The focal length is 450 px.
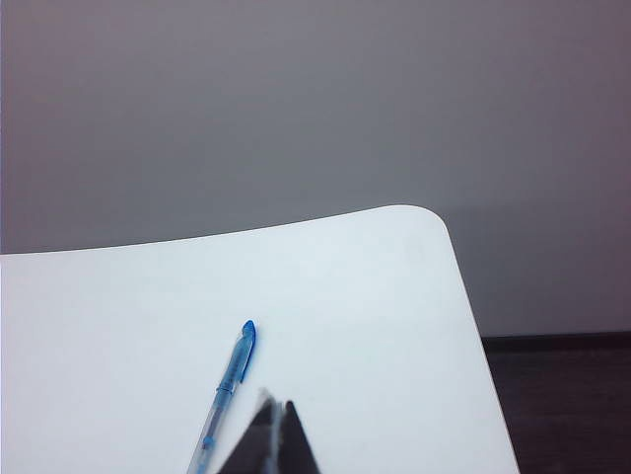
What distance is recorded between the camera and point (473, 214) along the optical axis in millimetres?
869

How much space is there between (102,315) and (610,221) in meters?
0.891

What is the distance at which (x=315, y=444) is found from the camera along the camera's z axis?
0.960 ft

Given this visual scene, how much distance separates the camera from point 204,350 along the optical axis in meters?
0.368

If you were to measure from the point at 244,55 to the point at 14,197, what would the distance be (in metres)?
0.580

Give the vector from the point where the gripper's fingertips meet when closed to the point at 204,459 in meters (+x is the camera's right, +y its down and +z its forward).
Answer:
(-0.067, 0.108, 0.197)

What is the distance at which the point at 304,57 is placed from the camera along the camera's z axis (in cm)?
68.7

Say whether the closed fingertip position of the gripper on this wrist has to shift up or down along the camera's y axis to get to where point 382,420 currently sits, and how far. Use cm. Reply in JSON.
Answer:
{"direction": "down", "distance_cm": 8.6}

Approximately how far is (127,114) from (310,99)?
0.314 m

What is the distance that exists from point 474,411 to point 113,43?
707 millimetres

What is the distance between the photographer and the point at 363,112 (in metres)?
0.740

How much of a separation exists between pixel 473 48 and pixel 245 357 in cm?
56.4

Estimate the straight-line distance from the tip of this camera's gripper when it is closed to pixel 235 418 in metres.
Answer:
0.242

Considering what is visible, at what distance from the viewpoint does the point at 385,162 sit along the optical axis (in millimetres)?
799

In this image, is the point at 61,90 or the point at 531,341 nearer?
the point at 61,90

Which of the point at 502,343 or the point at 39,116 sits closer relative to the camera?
the point at 39,116

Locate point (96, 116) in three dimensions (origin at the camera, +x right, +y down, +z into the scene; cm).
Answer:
(-38.6, -20.5, 77.4)

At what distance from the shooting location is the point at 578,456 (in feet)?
3.091

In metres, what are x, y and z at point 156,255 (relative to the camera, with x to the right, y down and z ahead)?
(-0.175, 0.021, 0.478)

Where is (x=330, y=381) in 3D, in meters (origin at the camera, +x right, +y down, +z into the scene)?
(0.007, 0.107, 0.329)

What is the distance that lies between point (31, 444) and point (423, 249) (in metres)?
0.352

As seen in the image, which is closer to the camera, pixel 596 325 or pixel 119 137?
pixel 119 137

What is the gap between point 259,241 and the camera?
1.552 feet

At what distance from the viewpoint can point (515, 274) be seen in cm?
97.2

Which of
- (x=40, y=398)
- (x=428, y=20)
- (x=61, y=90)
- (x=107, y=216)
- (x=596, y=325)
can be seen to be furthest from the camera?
(x=596, y=325)

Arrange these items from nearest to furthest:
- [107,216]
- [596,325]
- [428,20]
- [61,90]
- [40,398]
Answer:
[40,398]
[428,20]
[61,90]
[107,216]
[596,325]

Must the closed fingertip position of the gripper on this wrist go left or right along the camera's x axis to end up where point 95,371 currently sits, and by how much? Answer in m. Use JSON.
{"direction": "left", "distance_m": 0.174}
